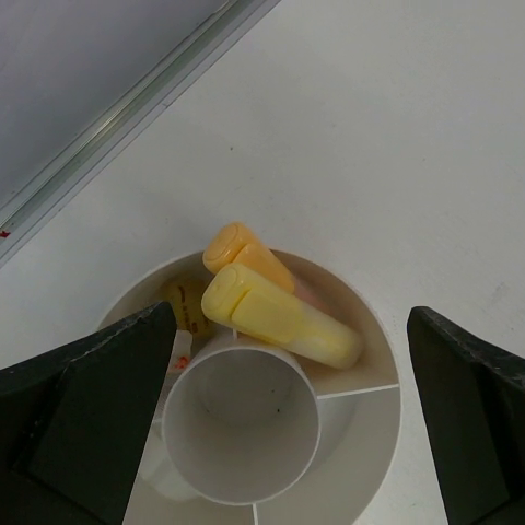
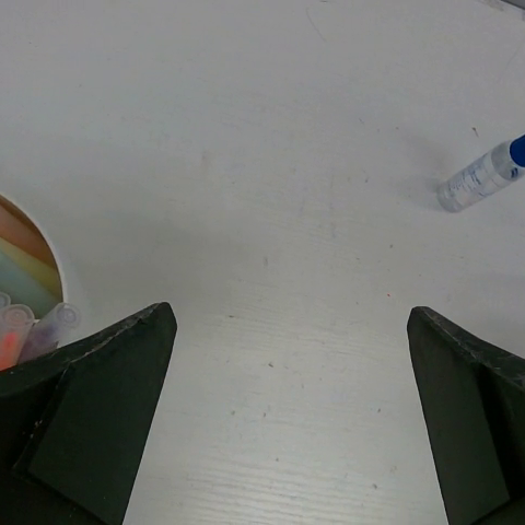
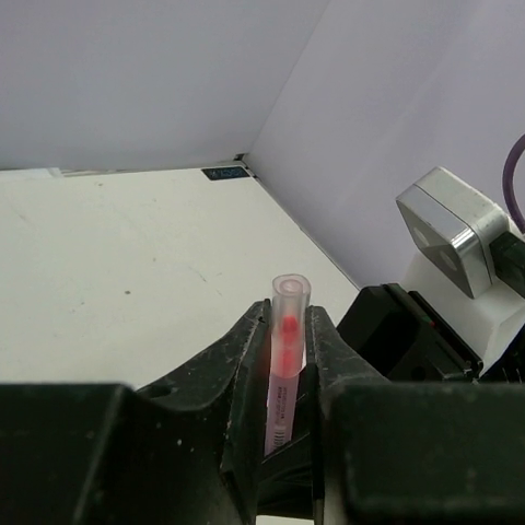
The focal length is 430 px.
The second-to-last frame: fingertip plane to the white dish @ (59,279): 2 inches
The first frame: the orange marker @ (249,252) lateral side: Left
